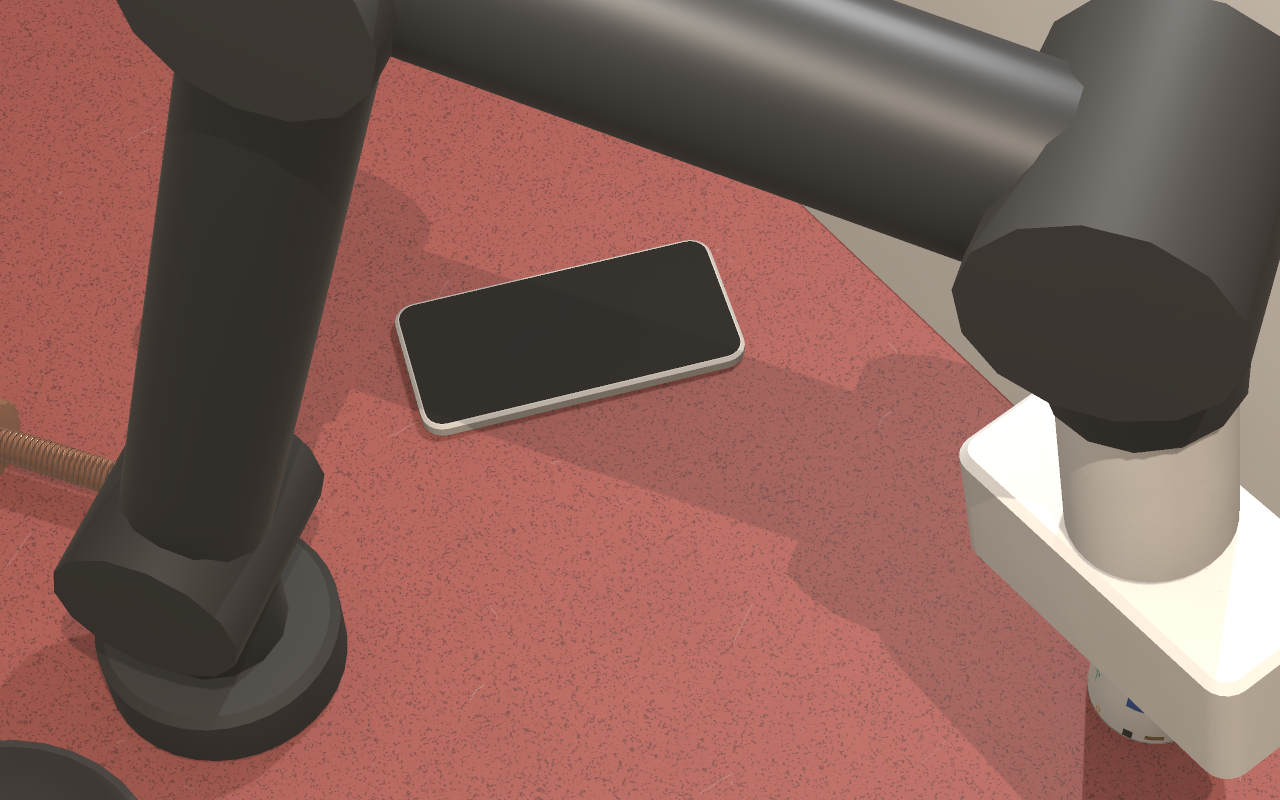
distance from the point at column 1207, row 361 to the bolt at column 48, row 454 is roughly 0.64 m
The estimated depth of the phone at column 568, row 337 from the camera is 1.23 m.
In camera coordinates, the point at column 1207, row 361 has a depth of 0.68 m.
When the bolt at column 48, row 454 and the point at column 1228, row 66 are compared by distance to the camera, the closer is the point at column 1228, row 66.
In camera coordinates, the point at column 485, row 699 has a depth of 1.13 m.
